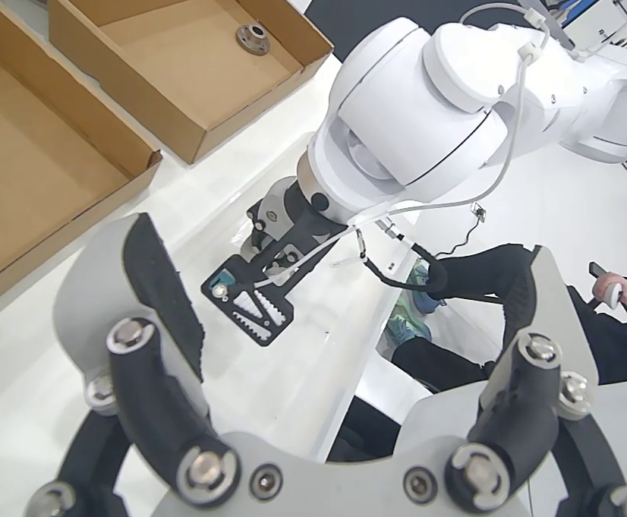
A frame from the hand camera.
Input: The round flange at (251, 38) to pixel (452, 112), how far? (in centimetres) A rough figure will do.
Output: 47
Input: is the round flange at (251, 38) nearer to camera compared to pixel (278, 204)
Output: No.
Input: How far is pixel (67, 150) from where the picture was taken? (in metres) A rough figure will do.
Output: 0.37
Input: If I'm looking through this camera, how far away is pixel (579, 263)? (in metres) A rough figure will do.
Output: 2.82
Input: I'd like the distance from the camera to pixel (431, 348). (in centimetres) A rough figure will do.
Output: 121
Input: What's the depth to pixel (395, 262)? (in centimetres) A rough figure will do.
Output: 55
